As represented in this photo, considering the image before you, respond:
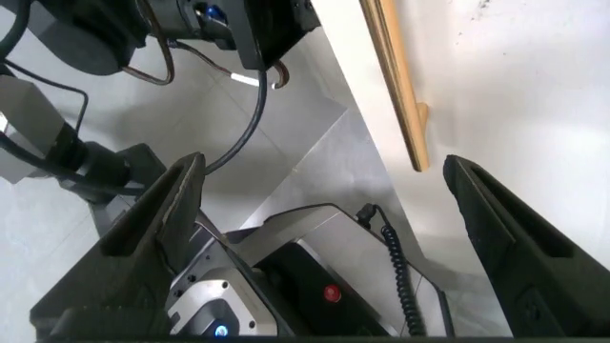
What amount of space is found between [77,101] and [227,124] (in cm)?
28.6

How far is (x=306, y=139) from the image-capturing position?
0.905 metres

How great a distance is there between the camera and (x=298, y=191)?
0.951 meters

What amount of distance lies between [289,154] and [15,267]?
646 mm

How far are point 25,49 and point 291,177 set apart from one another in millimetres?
671

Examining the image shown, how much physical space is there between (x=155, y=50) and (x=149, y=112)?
119 millimetres

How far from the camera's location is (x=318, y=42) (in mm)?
632

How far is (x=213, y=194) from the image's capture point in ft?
2.696

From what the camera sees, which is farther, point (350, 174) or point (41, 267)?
point (350, 174)

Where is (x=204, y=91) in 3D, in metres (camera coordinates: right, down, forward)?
(-0.212, -0.166, 0.655)

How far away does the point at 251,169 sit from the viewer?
845 millimetres

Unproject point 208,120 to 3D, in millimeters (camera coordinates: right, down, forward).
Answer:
(-216, -113, 695)

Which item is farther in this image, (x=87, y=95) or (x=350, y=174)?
(x=350, y=174)

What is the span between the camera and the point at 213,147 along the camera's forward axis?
2.427ft

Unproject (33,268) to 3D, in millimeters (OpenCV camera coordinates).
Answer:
(-559, 200, 637)

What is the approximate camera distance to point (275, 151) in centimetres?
85.9

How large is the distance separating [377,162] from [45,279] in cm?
82.5

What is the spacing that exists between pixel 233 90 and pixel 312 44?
0.196m

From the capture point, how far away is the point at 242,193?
2.878 ft

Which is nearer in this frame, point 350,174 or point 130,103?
point 130,103

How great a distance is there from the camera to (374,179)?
2.766ft
